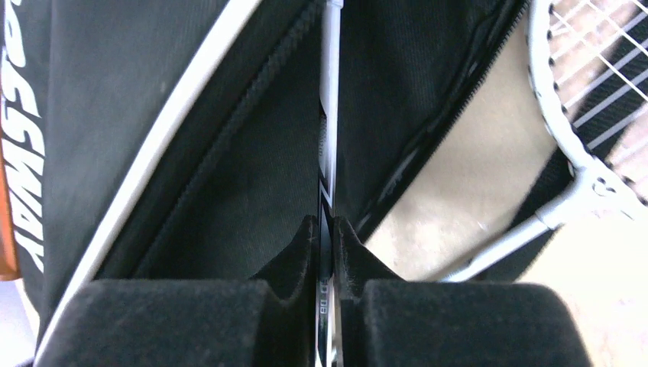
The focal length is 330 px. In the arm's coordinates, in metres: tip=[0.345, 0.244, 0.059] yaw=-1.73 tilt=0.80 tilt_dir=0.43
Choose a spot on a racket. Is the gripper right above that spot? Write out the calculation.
Racket: pixel (586, 34)
Going straight down, the gripper lands at: (368, 197)
Offset right in the image ≈ 0.090 m
Offset up in the image ≈ 0.079 m
Image right, in the arm's axes = (cos(yaw), sin(yaw)) = (cos(-1.73), sin(-1.73)) = (-0.159, -0.987)
Image up, in the arm's axes = (-sin(yaw), cos(yaw)) = (0.987, -0.159)
Move = offset right · image right + offset up · image up = 0.090 · (-0.159, -0.987) + 0.079 · (0.987, -0.159) = (0.064, -0.101) m
Goal = tip + move = (0.345, 0.244) + (0.064, -0.101) = (0.409, 0.143) m
Distance to move = √(0.064² + (-0.101)²) = 0.120 m
Lined up (within 0.02 m)? 0.120 ≥ 0.02, so no
